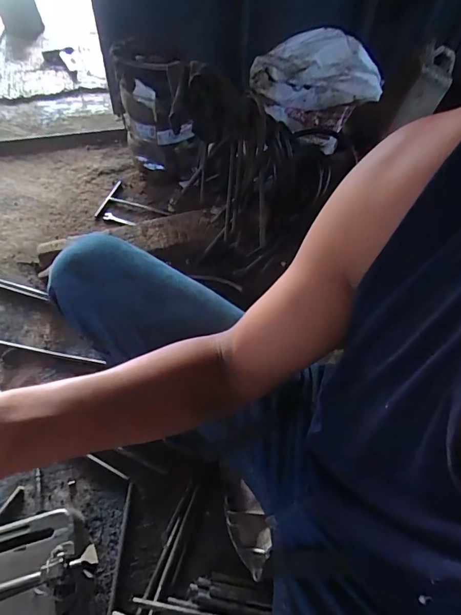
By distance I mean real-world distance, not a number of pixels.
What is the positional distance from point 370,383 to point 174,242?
806mm

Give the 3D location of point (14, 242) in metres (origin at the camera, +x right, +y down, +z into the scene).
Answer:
(-0.603, -0.182, 1.069)

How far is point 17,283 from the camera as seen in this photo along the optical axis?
0.99 m

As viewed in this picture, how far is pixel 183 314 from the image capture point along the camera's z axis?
0.46 meters

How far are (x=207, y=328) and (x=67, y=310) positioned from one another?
0.529 ft

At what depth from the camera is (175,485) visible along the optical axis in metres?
0.74

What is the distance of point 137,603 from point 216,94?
90.3cm

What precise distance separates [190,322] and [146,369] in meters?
0.12

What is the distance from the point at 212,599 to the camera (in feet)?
2.06

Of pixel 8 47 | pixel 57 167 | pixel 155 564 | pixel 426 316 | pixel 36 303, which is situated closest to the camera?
pixel 426 316

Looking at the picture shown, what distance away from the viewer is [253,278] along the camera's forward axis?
1.02m

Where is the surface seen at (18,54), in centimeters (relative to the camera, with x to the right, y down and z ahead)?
(-100.6, -120.1, 182.0)

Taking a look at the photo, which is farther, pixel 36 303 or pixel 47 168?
pixel 47 168

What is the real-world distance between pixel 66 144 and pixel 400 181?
139.6cm

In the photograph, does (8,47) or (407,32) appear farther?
(8,47)

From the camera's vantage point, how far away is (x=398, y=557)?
27.4cm

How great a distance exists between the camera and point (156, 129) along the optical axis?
1.06 m

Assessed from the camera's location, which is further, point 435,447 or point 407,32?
point 407,32

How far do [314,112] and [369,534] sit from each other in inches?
42.97

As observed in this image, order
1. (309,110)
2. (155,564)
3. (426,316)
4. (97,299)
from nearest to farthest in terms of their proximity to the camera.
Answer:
(426,316) → (97,299) → (155,564) → (309,110)

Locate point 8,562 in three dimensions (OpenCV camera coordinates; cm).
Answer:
(-34.4, 39.7, 59.6)

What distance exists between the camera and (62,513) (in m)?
0.66

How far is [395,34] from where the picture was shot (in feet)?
3.88
